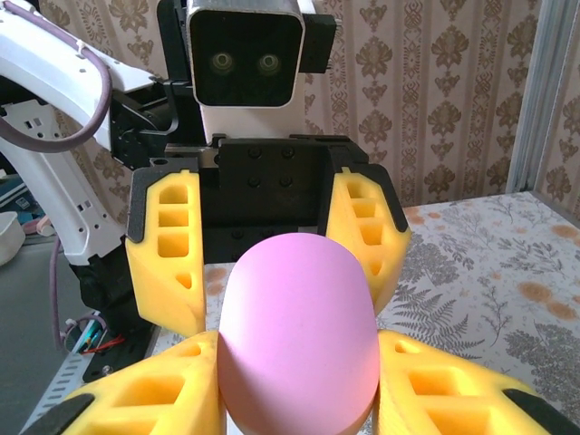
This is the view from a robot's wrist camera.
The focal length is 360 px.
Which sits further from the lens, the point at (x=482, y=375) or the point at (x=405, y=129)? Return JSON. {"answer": "point at (x=405, y=129)"}
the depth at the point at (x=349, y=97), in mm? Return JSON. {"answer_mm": 699}
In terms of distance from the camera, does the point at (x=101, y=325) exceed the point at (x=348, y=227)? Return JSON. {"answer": true}
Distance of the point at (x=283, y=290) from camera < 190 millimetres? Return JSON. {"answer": true}
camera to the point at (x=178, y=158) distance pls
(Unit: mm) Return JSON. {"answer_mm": 154}
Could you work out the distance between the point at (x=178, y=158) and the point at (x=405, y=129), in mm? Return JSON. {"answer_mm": 665}
